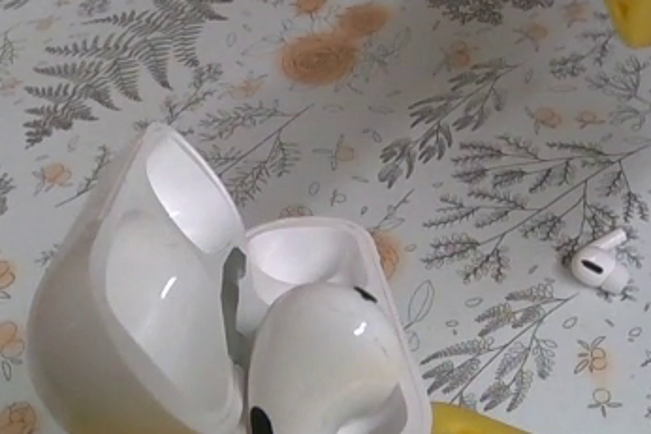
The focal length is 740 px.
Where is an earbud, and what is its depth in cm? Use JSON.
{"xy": [595, 265], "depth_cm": 28.3}
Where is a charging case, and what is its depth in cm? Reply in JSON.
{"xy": [155, 292], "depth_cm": 6.9}
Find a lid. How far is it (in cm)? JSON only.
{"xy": [134, 372], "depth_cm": 5.9}
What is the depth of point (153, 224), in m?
0.08
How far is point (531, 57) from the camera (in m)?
0.39
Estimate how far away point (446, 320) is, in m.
0.29
